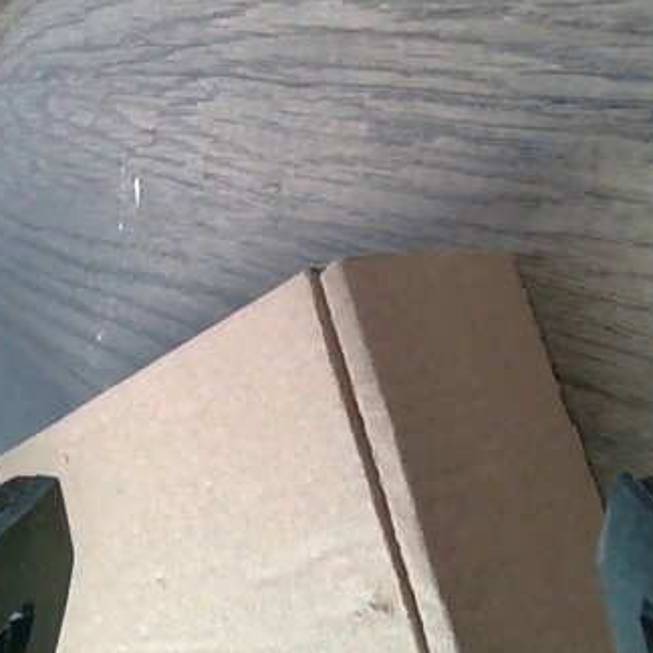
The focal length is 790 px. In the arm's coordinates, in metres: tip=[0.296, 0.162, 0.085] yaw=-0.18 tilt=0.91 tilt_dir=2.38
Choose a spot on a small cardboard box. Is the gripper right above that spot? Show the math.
Small cardboard box: pixel (333, 510)
Where the gripper would land: (633, 427)
Gap right in the image ~ -0.026 m
Gap up in the image ~ -0.011 m
Image right, in the arm's axes = (cos(yaw), sin(yaw)) = (cos(-0.18), sin(-0.18)) = (0.984, -0.179)
Image up, in the arm's axes = (-sin(yaw), cos(yaw)) = (0.179, 0.984)
Move = gap right * image right + gap up * image up = -0.026 * (0.984, -0.179) + (-0.011) * (0.179, 0.984) = (-0.028, -0.006) m
New position = tip + move = (0.296, 0.162) + (-0.028, -0.006) = (0.268, 0.156) m
Distance to move = sqrt((-0.028)**2 + (-0.006)**2) = 0.029 m
Lined up (within 0.02 m)? 0.029 >= 0.02, so no
